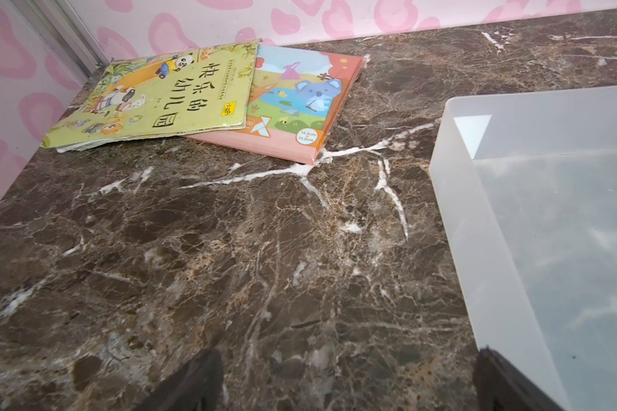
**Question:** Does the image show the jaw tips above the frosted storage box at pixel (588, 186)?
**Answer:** No.

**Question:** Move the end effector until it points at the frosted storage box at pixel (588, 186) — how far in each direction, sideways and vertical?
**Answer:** 175 mm to the right / 13 mm up.

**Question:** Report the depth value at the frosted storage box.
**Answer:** Approx. 198 mm.

